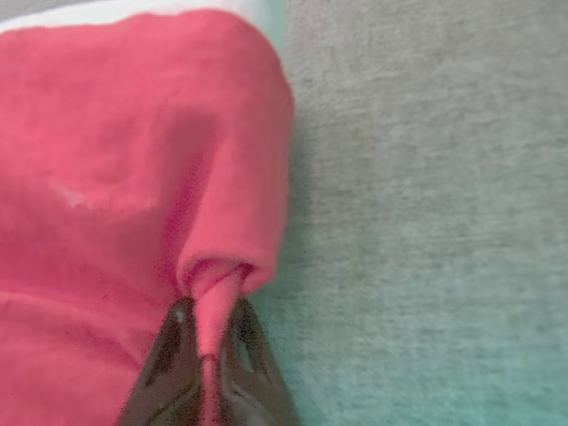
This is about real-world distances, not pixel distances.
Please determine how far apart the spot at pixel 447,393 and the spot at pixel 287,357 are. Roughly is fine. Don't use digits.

three centimetres

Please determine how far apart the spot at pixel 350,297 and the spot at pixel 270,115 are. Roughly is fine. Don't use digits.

four centimetres

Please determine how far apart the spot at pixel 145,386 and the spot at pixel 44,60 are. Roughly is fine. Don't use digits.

seven centimetres

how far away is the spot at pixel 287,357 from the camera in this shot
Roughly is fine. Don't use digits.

nine centimetres

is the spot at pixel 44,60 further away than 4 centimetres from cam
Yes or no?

yes

